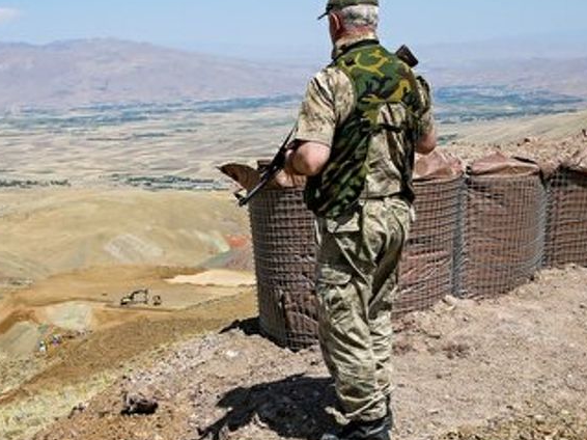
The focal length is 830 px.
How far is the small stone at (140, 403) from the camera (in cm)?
603.5
